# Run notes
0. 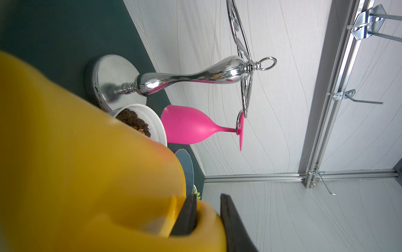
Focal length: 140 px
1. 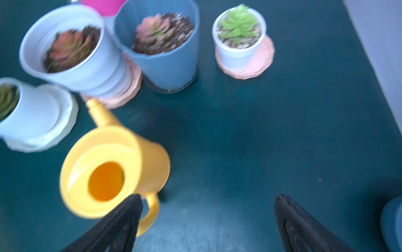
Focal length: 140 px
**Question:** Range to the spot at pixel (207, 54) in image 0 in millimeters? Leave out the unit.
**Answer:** 504

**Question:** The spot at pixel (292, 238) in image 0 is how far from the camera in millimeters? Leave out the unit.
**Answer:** 617

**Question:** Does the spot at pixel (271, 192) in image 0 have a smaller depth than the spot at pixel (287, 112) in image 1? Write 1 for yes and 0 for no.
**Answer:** 0

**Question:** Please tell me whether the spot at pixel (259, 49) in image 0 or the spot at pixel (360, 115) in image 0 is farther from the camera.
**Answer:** spot at pixel (360, 115) in image 0

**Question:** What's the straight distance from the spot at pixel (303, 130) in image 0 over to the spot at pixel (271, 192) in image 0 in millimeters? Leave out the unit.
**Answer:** 375

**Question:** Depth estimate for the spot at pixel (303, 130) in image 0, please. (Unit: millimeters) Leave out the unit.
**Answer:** 589

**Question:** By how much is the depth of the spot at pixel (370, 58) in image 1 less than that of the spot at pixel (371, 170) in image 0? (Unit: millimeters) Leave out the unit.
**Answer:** 328

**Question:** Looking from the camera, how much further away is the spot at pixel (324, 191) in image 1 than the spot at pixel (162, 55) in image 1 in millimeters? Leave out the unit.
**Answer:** 51

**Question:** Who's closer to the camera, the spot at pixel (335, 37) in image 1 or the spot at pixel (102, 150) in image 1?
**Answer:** spot at pixel (102, 150) in image 1

